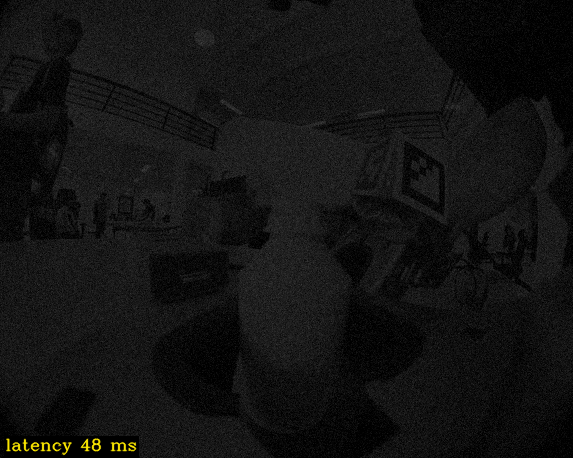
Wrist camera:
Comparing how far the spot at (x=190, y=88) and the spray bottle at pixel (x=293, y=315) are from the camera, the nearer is the spray bottle at pixel (x=293, y=315).
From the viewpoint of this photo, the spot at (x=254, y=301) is 0.1 metres away.
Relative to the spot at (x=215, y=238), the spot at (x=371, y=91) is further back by 4.0 metres.
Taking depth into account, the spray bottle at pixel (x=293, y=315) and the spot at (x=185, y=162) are 6.0 metres apart.
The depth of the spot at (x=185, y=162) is 4.5 metres.
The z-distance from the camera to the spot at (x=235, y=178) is 3.9 metres.
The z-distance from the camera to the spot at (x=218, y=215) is 1.5 metres.
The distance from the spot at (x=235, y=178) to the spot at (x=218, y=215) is 2.7 metres.
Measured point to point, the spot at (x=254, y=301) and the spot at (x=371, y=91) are 9.8 metres apart.
